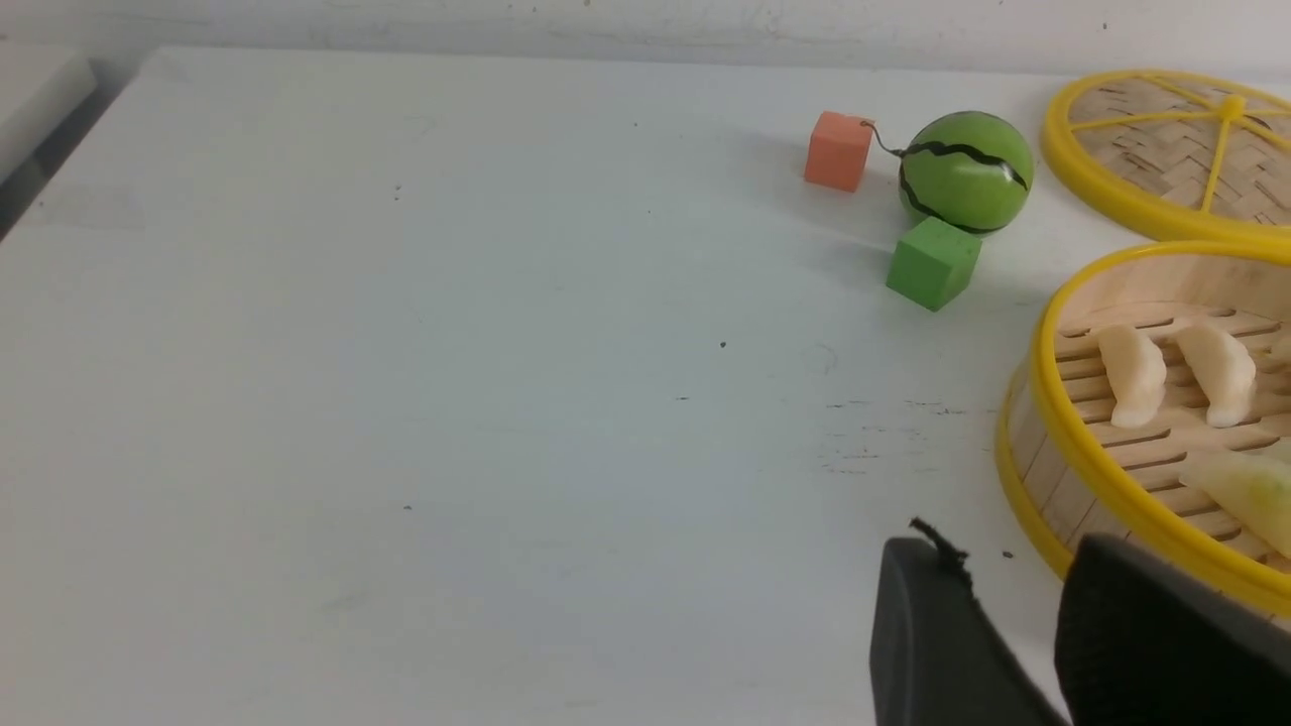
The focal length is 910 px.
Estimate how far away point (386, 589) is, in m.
0.38
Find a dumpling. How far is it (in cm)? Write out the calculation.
Location: (1132, 354)
Edge pixels: (1127, 325), (1143, 425)
Apparent size = sqrt((1143 - 1127)^2 + (425 - 325)^2) = 101 px
Physical size: about 5.0 cm
Distance from the camera = focal length * physical size / apparent size = 910 * 5.0 / 101 = 45.0 cm
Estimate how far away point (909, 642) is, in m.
0.10
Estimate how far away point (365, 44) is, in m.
0.73
